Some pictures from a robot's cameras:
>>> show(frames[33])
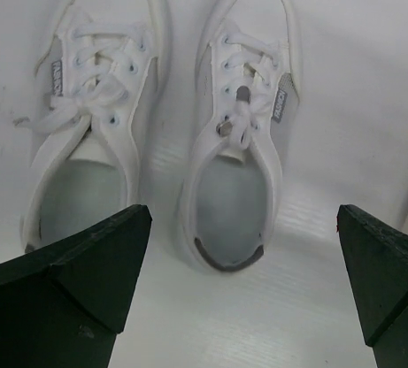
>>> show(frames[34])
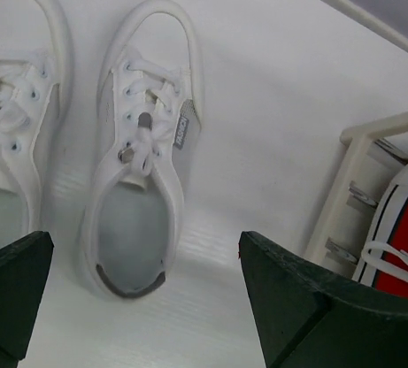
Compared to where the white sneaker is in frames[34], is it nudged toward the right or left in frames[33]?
right
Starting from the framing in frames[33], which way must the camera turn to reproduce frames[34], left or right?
right
